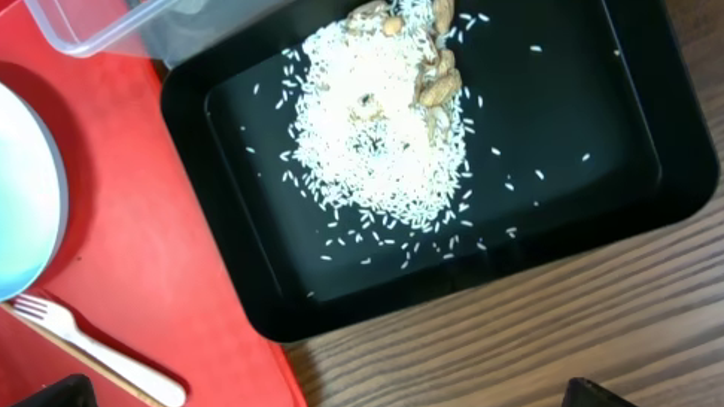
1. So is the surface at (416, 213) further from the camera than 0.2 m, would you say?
yes
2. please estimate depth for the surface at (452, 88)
The camera is 0.291 m from the surface at (452, 88).
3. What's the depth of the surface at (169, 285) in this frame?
Approximately 0.353 m.
